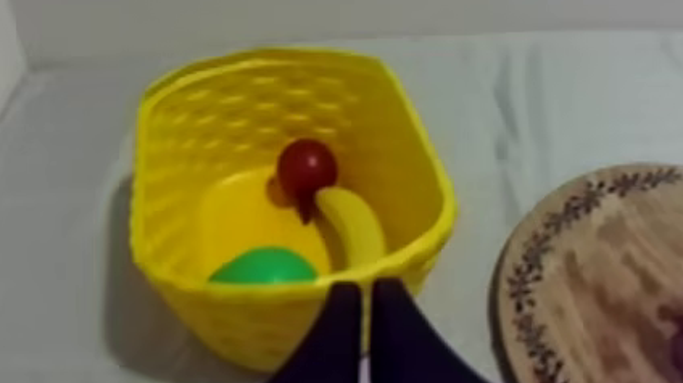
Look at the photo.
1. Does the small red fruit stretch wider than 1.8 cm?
Yes.
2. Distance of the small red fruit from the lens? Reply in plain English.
Looks like 50.8 cm.
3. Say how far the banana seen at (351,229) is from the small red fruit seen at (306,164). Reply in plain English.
Looks like 7.4 cm.
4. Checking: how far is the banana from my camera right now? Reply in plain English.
Somewhere near 46.5 cm.
